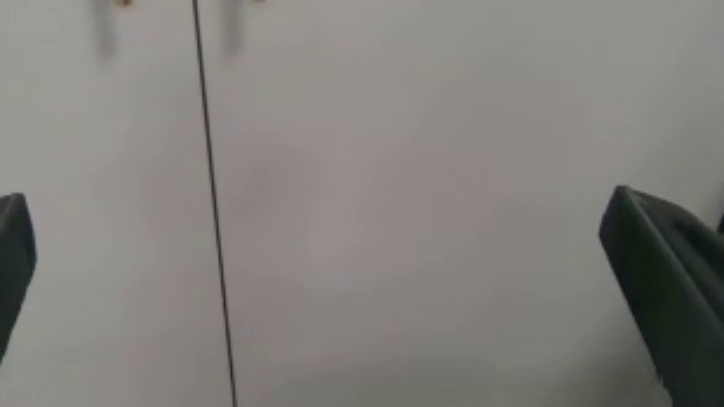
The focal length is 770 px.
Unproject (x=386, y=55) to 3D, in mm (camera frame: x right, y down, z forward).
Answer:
(13, -89, 482)

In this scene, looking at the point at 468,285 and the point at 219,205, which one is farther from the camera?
the point at 468,285

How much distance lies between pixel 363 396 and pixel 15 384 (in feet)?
0.976

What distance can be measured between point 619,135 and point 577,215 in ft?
0.224

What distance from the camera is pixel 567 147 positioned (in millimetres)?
546

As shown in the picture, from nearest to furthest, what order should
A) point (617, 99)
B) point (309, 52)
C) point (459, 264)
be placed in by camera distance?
point (309, 52)
point (617, 99)
point (459, 264)

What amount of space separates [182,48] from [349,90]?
0.346ft

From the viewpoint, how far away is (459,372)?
0.683 meters

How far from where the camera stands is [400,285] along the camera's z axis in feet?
1.986

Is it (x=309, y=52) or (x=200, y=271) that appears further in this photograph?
(x=200, y=271)

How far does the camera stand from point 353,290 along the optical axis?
1.975ft

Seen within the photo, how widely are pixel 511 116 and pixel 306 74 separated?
0.138 metres

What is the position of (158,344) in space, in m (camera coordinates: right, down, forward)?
(-0.164, 0.113, 0.609)

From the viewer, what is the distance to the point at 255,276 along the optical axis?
578mm

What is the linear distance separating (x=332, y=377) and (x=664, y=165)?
0.305 metres

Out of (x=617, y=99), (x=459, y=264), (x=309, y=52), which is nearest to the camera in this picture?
(x=309, y=52)

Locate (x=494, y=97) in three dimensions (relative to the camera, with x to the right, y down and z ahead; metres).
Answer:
(0.081, -0.066, 0.513)

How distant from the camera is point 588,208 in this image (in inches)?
22.97

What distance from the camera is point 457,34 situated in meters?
0.482

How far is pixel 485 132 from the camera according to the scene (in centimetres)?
52.9

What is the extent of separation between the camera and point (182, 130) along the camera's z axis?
0.490 metres

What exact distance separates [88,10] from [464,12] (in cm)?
21.6
